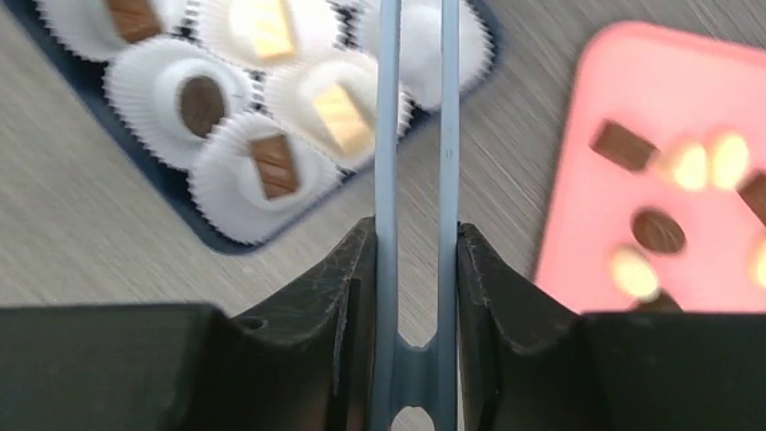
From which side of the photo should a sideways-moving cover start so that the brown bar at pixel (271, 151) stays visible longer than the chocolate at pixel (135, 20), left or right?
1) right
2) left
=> 2)
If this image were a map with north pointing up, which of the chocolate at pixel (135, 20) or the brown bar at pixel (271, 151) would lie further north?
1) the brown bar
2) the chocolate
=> 2)
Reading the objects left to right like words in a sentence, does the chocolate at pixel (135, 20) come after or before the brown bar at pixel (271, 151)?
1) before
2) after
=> 1)
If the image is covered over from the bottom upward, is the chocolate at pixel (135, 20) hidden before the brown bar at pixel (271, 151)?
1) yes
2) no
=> 2)
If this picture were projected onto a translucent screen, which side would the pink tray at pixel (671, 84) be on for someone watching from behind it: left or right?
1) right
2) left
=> 2)
